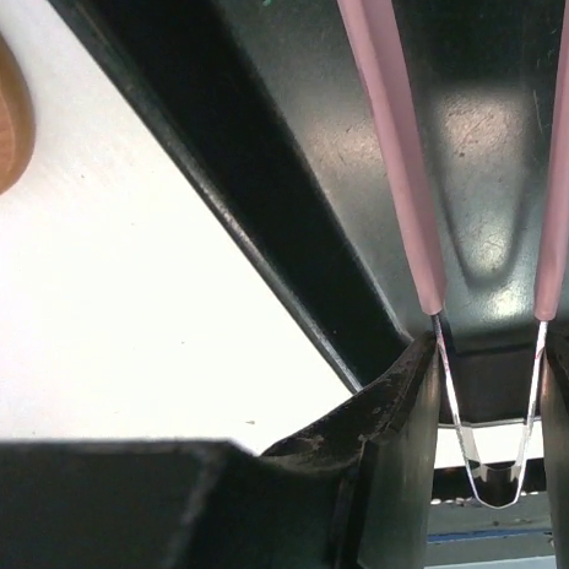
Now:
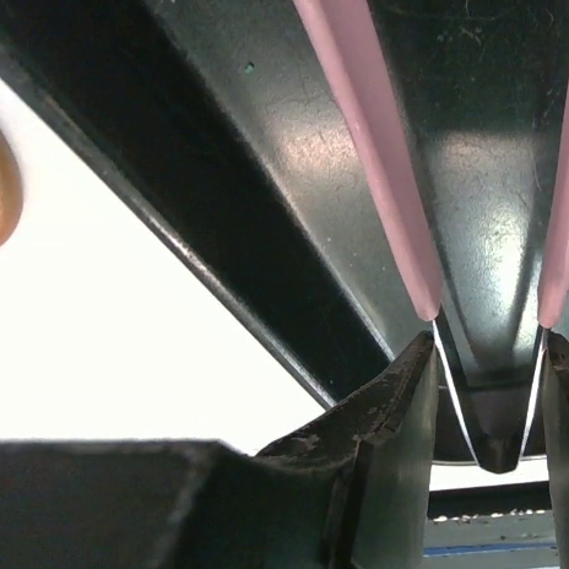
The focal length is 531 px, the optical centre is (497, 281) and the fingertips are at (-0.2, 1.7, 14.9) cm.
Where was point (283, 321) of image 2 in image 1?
[301, 279]
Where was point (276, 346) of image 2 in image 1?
[296, 307]
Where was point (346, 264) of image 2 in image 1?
[352, 214]
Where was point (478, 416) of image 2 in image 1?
[472, 382]
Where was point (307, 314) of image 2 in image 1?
[321, 274]
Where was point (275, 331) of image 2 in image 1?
[295, 290]
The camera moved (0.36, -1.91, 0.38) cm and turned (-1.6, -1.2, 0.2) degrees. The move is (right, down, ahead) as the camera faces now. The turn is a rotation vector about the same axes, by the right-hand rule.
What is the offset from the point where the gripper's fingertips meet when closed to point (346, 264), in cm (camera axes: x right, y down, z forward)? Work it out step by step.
Same point in image 1: (352, 214)
Lens distortion: small
With the camera's turn undone = (352, 214) rotated by (1.6, 1.2, -0.2) degrees = (363, 200)
Disparity in y = 200 - 264 = -64 px
Pixels from centre = 200 - 281 = -81 px
Depth = (focal length · move down - pixels from centre · move ahead) / disparity = (531 · (-1.91) - (-81) · 0.38) / (-64) = (-1014.21 - (-30.78)) / (-64) = -983.43 / (-64) = 15.4 cm
Right of the camera = (x - centre x) · depth / focal length = (346 - 497) · 15.4 / 531 = -4.4 cm
Down from the camera = (y - centre y) · depth / focal length = (264 - 281) · 15.4 / 531 = -0.5 cm
From the fingertips = (right, down, depth) - fingertips = (-4.4, -0.5, 15.4) - (-0.2, 1.7, 14.9) = (-4.2, -2.2, 0.5) cm
Would closing now pinch that exact spot? no
